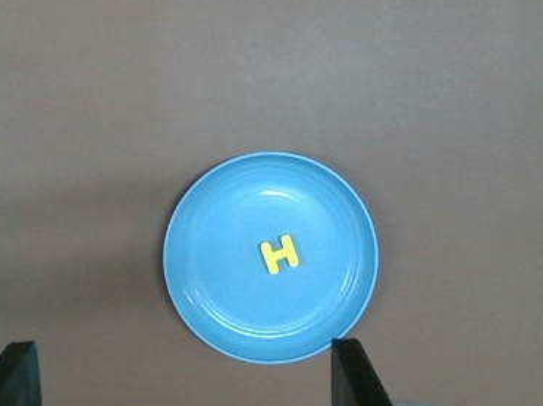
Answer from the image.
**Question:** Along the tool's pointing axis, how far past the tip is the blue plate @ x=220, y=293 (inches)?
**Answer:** 14.4 in.

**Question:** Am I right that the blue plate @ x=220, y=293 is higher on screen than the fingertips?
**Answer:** Yes.

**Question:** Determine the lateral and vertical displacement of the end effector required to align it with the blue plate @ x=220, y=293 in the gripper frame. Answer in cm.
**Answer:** Right: 1.2 cm, then down: 12.2 cm.

